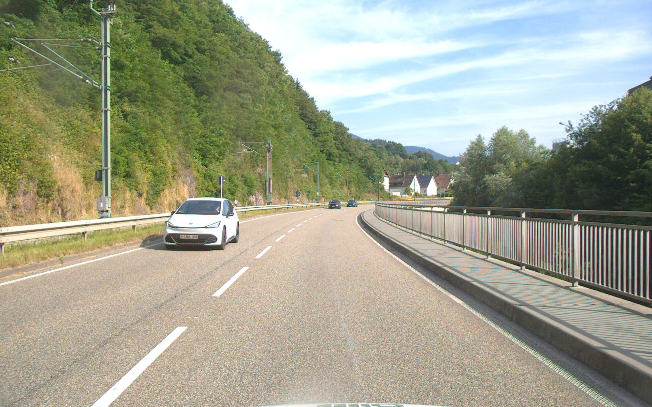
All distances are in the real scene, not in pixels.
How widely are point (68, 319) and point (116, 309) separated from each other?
2.32 ft

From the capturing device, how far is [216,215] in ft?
58.3

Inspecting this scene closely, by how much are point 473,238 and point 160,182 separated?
38116 mm

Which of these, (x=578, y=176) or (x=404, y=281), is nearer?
(x=404, y=281)

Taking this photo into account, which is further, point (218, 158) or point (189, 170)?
point (218, 158)

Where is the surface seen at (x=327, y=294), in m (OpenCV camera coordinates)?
(-0.06, 1.48, 8.96)

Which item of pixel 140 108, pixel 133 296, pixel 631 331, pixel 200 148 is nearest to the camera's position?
pixel 631 331

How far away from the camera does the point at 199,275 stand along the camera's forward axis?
36.2ft

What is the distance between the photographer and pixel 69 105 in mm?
38331

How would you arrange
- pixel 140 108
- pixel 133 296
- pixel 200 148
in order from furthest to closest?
pixel 200 148 → pixel 140 108 → pixel 133 296

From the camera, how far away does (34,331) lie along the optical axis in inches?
244

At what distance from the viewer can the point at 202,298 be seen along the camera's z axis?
8496 millimetres

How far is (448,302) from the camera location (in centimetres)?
846

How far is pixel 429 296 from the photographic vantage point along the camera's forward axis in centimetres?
902

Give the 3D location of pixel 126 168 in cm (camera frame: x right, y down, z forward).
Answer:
(-1582, -232, 4228)

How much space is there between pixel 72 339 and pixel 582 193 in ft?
182

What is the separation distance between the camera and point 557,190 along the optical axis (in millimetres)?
59177

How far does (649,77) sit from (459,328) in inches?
2790

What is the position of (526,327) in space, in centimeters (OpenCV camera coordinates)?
(246, 153, 693)

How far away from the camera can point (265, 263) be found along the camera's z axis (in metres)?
13.3

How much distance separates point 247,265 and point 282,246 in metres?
5.61

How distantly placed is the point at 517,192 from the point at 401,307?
60401 mm

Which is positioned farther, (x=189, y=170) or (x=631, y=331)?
(x=189, y=170)
